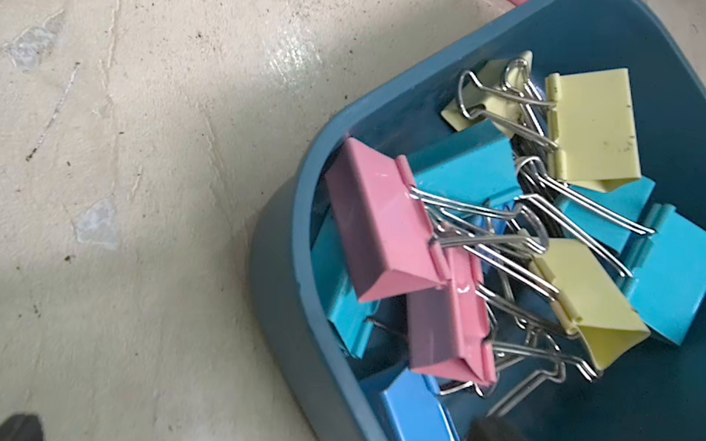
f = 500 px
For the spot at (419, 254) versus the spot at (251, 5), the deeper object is the spot at (251, 5).
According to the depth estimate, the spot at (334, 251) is 199 millimetres from the camera.
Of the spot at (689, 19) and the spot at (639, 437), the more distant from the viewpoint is the spot at (689, 19).
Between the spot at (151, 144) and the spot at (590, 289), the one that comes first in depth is the spot at (151, 144).
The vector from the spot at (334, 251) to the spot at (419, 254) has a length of 37 millimetres.
